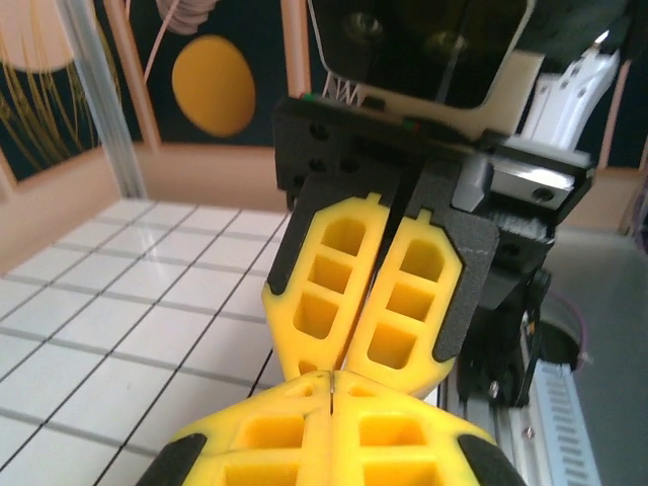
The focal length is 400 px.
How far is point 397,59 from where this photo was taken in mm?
94

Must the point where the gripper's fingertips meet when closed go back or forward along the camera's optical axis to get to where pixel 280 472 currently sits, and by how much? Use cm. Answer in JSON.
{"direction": "back", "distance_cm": 3.4}

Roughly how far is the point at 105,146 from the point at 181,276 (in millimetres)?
438

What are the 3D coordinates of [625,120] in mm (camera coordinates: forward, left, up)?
(603, -461, 189)

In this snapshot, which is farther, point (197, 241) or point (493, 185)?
point (197, 241)

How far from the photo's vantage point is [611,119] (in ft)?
1.99

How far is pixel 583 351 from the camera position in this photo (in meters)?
0.46

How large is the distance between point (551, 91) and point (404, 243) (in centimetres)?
38.3

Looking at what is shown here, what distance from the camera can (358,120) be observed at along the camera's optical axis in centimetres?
12.3

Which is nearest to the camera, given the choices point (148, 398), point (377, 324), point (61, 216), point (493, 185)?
point (377, 324)

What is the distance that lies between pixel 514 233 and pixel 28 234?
2.770ft

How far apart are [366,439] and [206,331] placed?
19.23 inches

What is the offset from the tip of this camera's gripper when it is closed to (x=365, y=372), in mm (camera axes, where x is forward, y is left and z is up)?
(6, -9, 3)

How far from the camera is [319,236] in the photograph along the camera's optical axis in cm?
11.1

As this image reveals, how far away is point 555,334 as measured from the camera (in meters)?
0.50

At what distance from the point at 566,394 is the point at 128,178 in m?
0.92

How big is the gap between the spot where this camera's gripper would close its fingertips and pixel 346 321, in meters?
0.02

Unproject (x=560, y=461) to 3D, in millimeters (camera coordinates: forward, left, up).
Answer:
(364, -219, -198)

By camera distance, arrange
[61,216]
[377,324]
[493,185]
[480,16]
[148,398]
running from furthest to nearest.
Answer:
[61,216], [148,398], [493,185], [377,324], [480,16]

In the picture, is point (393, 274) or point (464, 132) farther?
point (464, 132)

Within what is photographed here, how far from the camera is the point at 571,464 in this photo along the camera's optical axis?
361 mm

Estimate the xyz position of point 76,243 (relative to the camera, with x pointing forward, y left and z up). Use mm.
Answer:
(736, 455, 3)

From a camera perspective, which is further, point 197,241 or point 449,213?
point 197,241

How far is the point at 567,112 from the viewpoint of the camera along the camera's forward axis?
0.39 meters

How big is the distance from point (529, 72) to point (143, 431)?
1.489 feet

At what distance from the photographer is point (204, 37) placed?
2.388ft

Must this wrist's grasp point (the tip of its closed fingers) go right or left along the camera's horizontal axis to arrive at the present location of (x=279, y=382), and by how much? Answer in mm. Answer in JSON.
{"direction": "left", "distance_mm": 49}
